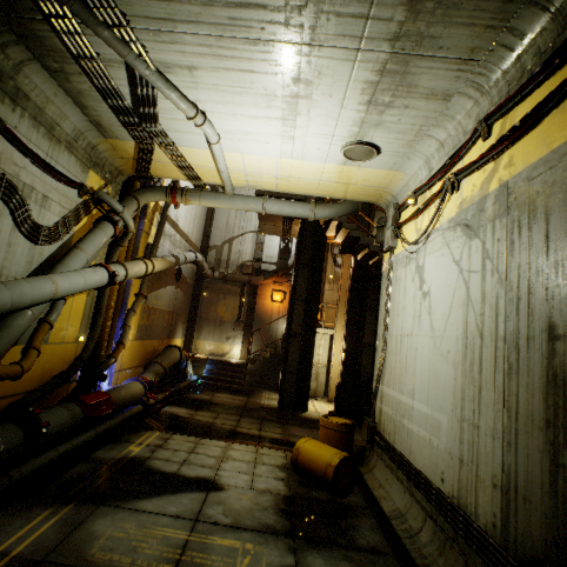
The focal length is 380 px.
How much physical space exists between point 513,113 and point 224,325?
19321 millimetres

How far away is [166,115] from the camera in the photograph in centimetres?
772

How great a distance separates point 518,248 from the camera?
4.79 metres

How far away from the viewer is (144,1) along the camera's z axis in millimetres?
4880

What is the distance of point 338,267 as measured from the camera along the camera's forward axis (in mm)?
23196

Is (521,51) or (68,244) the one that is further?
(68,244)

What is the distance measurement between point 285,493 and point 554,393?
5.26 meters

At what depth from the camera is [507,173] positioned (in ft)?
17.0

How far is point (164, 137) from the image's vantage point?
8378 millimetres

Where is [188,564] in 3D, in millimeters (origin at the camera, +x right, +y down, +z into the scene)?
(-1192, 3472, 4841)

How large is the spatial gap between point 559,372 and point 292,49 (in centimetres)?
535

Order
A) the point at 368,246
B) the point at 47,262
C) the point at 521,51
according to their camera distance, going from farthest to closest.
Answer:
the point at 368,246, the point at 47,262, the point at 521,51

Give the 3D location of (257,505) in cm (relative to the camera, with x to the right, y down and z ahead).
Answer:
(-48, 383, 676)

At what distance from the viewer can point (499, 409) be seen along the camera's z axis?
4.85 meters

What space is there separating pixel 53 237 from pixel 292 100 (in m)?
6.01

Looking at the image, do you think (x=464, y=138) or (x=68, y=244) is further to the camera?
(x=68, y=244)

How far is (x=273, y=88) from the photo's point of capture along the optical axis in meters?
6.48

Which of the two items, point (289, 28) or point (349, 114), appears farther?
point (349, 114)

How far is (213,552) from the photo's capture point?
5.17 metres

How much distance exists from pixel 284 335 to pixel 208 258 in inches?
364

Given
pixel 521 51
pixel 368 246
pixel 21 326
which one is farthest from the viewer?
pixel 368 246

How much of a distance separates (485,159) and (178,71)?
5.20 m

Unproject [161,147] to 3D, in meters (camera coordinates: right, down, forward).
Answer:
(-3.00, -3.35, 8.90)
